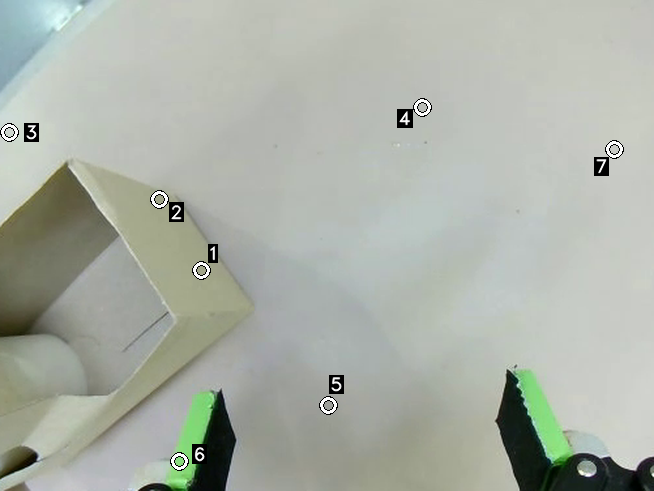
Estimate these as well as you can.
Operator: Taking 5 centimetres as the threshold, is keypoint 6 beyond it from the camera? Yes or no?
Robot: yes
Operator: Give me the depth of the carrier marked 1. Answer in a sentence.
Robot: The range from the camera to the carrier marked 1 is 21.6 centimetres.
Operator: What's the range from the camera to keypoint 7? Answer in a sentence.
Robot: From the lens, keypoint 7 is about 22.6 centimetres away.
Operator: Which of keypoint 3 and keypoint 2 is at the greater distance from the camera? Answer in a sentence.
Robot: Comparing keypoint 3 with keypoint 2, the object at greater depth is keypoint 3.
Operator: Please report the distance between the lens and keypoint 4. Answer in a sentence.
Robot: From the lens, keypoint 4 is about 24.6 centimetres away.
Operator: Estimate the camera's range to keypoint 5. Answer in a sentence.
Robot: Keypoint 5 has a depth from the camera of 23.7 centimetres.
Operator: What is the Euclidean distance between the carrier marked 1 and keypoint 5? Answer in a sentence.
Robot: A straight line from the carrier marked 1 to keypoint 5 would be 9.5 centimetres long.
